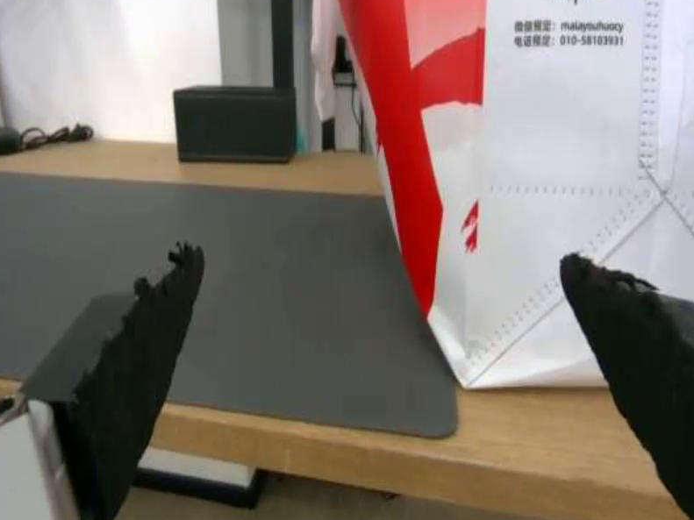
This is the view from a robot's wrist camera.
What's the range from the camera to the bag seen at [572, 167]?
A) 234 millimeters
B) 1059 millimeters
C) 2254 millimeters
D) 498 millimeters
A
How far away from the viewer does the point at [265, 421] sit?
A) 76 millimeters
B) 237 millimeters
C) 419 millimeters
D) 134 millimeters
B
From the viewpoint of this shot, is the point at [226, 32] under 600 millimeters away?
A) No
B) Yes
A
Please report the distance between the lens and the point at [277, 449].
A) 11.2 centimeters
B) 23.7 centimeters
B
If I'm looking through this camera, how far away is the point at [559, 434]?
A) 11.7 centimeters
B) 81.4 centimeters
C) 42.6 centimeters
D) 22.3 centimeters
D
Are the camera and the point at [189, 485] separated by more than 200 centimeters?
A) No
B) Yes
A
